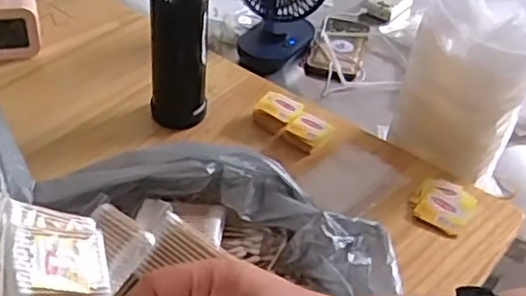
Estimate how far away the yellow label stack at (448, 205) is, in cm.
67.9
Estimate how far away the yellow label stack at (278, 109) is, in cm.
77.7
